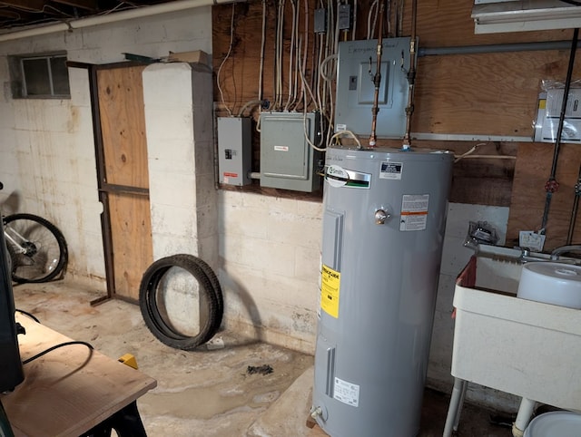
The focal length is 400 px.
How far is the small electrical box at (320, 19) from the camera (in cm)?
212.7
